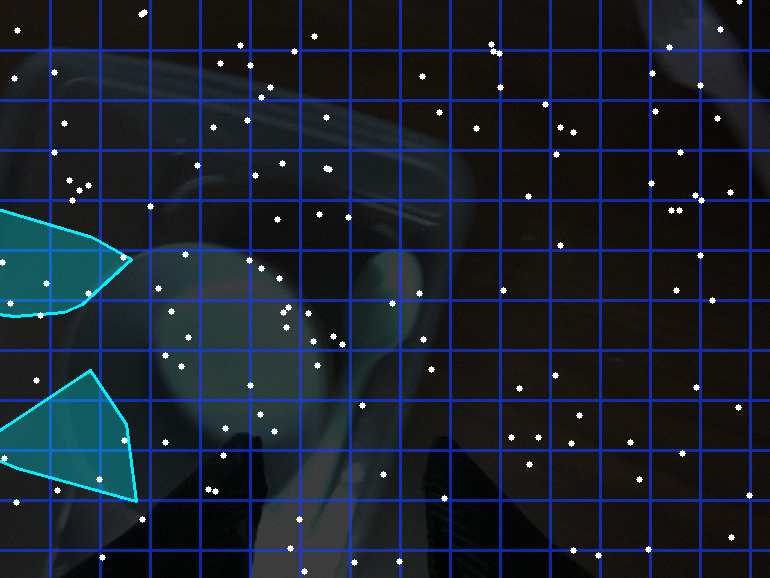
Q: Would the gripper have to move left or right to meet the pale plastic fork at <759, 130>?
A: right
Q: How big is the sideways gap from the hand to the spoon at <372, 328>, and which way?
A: right: 0.016 meters
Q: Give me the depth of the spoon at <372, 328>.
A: 0.251 meters
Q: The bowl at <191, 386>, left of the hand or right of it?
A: left
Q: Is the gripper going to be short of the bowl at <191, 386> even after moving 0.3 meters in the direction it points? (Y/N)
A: N
